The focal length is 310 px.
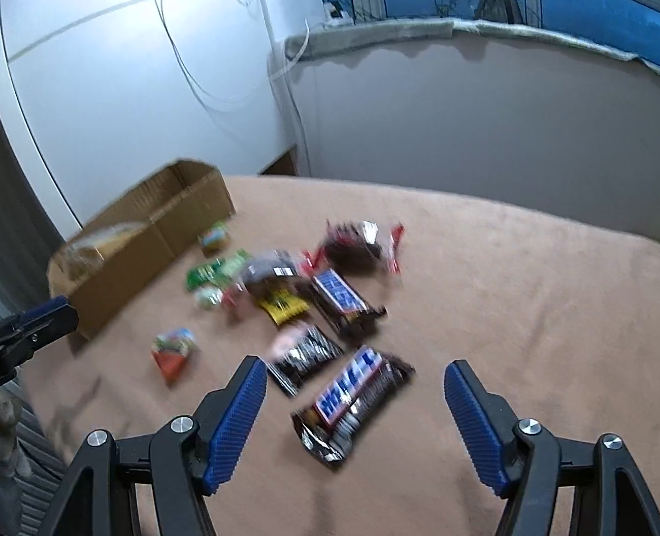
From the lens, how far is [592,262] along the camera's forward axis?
21.5 centimetres

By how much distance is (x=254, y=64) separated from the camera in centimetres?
64.4

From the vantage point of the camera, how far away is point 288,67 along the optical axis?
2.276 ft

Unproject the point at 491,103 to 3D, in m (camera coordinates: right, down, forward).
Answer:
(0.339, -0.362, 0.545)

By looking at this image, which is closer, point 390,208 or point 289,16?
point 390,208

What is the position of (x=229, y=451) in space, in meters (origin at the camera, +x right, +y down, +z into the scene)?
(-0.029, 0.051, 0.073)

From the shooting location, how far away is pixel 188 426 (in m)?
0.07

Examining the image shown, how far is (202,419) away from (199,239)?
12.44 inches

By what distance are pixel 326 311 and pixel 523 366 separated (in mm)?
147

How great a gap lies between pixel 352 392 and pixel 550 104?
2.229ft

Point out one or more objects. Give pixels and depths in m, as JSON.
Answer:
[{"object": "table", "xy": [554, 317], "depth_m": 0.192}]

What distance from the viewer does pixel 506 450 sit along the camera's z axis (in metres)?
0.06

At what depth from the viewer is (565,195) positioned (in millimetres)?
581

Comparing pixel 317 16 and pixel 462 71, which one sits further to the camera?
pixel 317 16

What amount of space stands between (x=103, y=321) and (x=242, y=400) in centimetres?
30.2

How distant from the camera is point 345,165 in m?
0.85

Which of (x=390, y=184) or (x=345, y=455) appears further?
(x=390, y=184)

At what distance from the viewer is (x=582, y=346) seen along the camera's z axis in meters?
0.17
